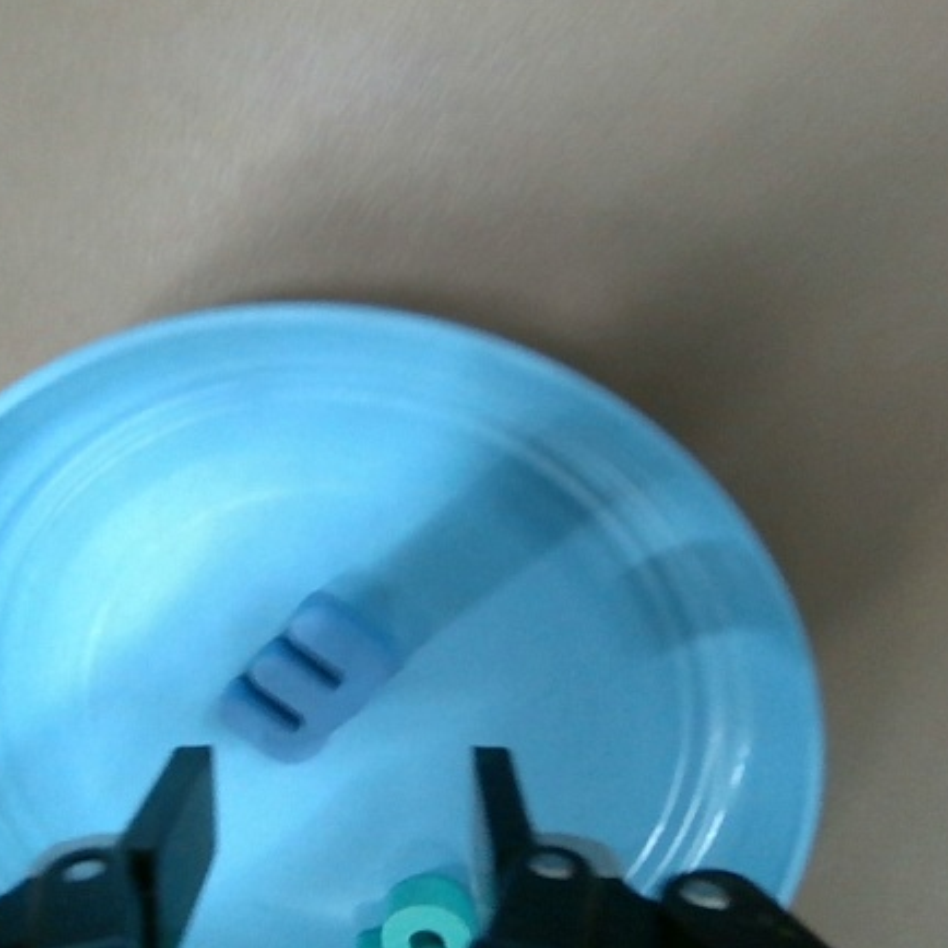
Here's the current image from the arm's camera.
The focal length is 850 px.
Are the gripper fingertips closer than 7 inches to the blue plate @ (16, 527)? -> Yes
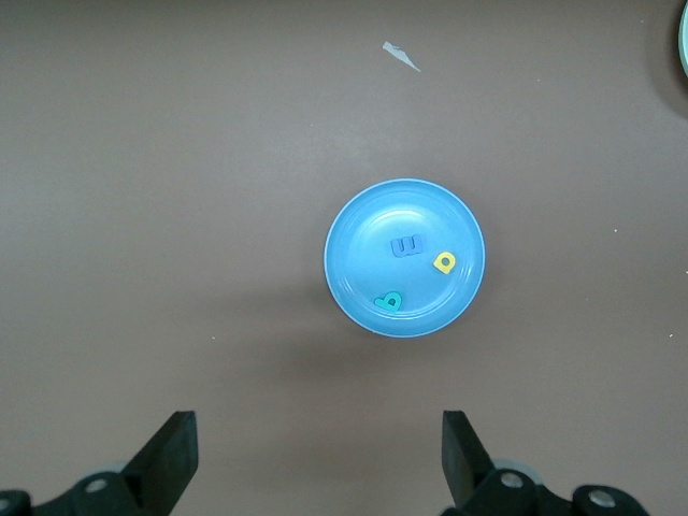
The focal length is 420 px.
Are the gripper fingertips closer than 34 inches to the blue plate @ (366, 226)? -> Yes
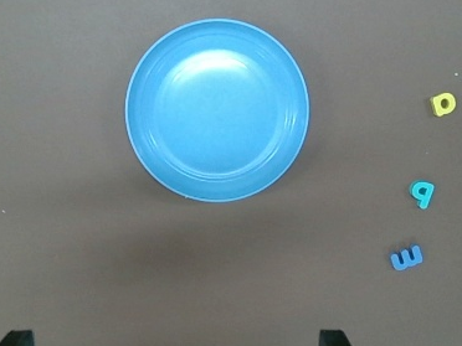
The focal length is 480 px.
Are the gripper fingertips closer than 9 inches to the blue plate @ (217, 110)? -> No
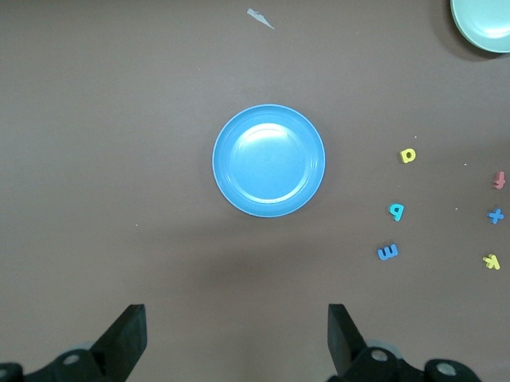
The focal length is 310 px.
Are the gripper fingertips closer than 20 inches to the blue plate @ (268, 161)? -> Yes
